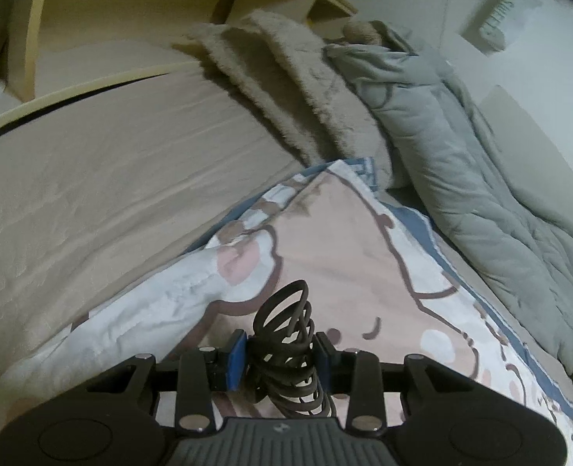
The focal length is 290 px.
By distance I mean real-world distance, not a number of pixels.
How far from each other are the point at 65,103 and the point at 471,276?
2.587 ft

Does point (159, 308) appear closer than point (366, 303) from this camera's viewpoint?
Yes

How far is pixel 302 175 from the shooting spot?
40.8cm

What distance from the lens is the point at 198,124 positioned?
0.408m

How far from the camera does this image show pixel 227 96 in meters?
0.492

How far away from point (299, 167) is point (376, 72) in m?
0.210

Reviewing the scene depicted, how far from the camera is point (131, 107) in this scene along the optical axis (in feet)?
1.174

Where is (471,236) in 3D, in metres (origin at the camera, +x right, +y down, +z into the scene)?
(0.387, -0.004, 0.524)

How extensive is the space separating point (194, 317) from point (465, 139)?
0.690m

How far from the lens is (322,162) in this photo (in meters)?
0.471

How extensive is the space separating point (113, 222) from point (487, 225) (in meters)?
0.655

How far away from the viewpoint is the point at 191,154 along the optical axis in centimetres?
36.1

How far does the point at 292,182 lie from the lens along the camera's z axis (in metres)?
0.384

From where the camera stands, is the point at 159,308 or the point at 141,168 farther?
the point at 141,168

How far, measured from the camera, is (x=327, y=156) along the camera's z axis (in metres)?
0.473

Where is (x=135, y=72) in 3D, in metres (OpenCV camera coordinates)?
(-0.247, -0.279, 0.389)

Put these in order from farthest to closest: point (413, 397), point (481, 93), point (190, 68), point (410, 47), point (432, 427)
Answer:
point (481, 93), point (190, 68), point (410, 47), point (413, 397), point (432, 427)

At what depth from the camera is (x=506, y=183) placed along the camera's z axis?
2.267 ft

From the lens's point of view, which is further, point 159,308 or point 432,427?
point 159,308

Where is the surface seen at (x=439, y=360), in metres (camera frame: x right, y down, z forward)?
(0.194, 0.153, 0.304)

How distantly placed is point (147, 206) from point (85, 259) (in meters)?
0.089

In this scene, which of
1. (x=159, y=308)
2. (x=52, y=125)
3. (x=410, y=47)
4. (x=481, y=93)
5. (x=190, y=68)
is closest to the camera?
(x=159, y=308)

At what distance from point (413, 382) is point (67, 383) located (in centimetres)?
18.6
